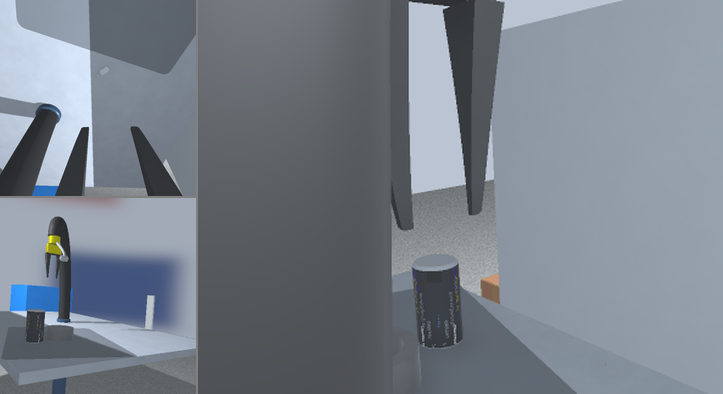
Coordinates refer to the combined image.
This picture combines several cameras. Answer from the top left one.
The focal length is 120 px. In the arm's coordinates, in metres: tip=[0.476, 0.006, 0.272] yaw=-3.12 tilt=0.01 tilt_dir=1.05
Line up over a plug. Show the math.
Plug: pixel (103, 71)
Where the gripper would land: (103, 57)
Gap right in the picture ≈ 0.000 m
Gap up in the picture ≈ -0.036 m
Picture right, in the arm's axes = (cos(yaw), sin(yaw)) = (cos(-3.12), sin(-3.12)) = (-1.000, -0.022)
Picture up, in the arm's axes = (-sin(yaw), cos(yaw)) = (0.022, -1.000)
Move = gap right × picture right + gap up × picture up = 0.000 × (-1.000, -0.022) + (-0.036) × (0.022, -1.000) = (-0.001, 0.036) m
Goal = tip + move = (0.476, 0.006) + (-0.001, 0.036) = (0.475, 0.042) m
Length of the move = √((-0.001)² + 0.036²) = 0.036 m
Already lined up (within 0.02 m)? 0.036 ≥ 0.02, so no
